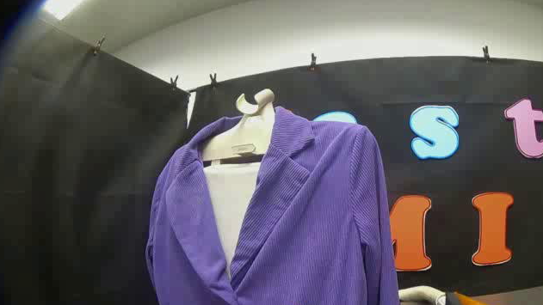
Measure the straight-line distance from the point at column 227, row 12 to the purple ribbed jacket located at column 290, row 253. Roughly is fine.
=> ~220 cm
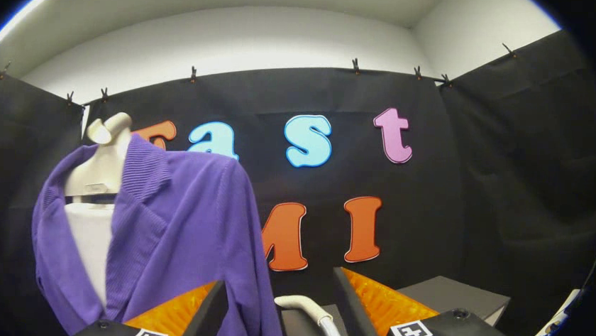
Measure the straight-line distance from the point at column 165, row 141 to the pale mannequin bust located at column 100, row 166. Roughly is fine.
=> ~77 cm
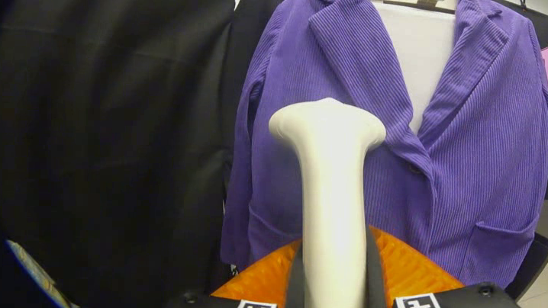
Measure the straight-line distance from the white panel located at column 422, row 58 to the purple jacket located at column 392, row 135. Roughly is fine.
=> ~13 cm
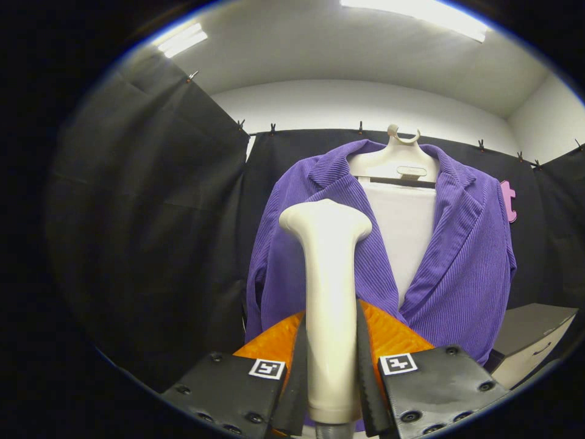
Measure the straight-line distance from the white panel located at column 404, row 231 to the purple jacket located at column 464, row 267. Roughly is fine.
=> ~11 cm
